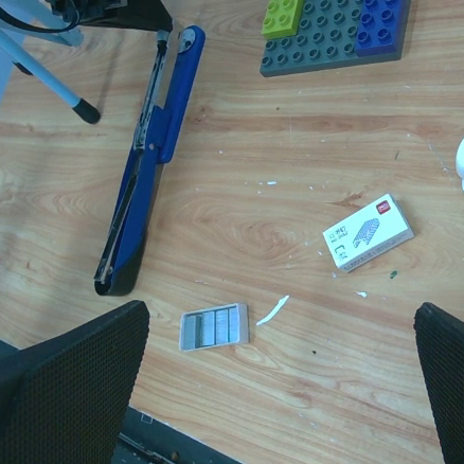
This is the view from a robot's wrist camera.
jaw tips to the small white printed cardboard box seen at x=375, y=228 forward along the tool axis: 127 millimeters
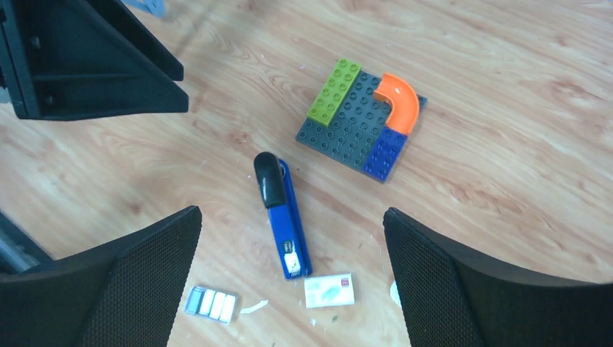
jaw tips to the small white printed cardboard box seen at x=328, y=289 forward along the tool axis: 43 millimeters
